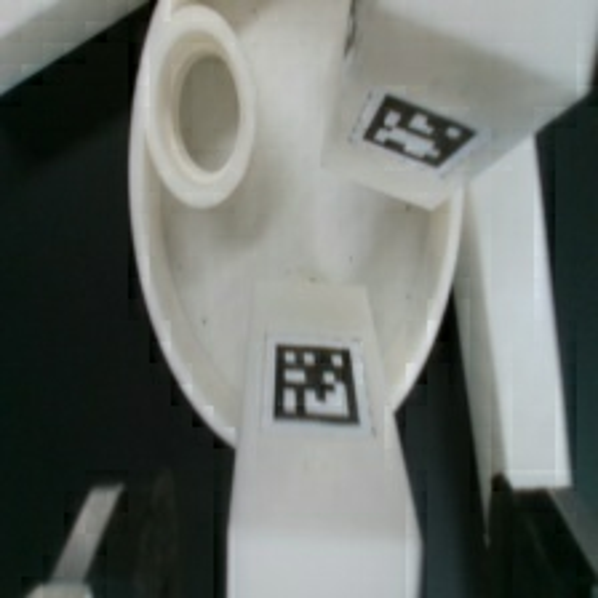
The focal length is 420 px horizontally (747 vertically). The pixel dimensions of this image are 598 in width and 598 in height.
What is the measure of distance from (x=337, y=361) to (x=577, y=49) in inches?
2.54

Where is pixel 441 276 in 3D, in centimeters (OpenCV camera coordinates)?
(4.6, -0.3, 13.9)

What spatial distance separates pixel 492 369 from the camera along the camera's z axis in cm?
14.5

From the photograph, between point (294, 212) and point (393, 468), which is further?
point (294, 212)

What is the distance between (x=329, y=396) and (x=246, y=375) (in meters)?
0.02

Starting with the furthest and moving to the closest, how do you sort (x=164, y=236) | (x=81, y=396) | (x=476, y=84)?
1. (x=81, y=396)
2. (x=164, y=236)
3. (x=476, y=84)

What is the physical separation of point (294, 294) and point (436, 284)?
1.87 inches

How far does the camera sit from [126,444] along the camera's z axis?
170 millimetres

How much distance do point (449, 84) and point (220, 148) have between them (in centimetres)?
8.9

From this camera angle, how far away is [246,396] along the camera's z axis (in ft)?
0.33

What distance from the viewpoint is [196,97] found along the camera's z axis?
0.15 m

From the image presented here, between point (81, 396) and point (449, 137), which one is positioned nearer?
point (449, 137)

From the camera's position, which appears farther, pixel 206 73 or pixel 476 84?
pixel 206 73

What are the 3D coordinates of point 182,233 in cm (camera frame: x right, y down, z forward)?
(-4.2, -1.2, 14.9)

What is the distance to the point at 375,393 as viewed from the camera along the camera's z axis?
0.10 m

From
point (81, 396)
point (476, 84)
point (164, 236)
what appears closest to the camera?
point (476, 84)

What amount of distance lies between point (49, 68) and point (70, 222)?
3.2cm

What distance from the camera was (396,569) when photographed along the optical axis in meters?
0.08

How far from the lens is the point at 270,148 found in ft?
0.49

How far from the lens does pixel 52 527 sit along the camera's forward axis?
172mm

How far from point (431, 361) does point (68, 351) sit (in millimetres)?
143

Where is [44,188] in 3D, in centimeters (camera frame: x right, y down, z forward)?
(-9.6, -2.2, 15.7)

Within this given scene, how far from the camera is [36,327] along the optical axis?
162 millimetres
